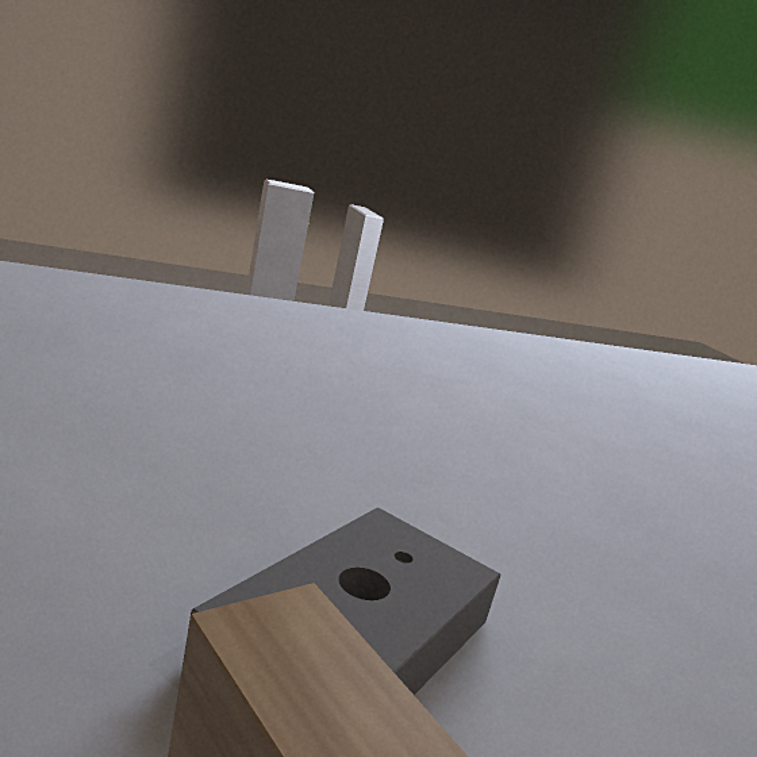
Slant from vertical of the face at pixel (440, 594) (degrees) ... 90 degrees
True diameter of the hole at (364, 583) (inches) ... 0.7 inches
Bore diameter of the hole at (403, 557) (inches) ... 0.3 inches
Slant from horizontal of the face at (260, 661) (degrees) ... 0 degrees
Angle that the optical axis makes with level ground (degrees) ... 19 degrees
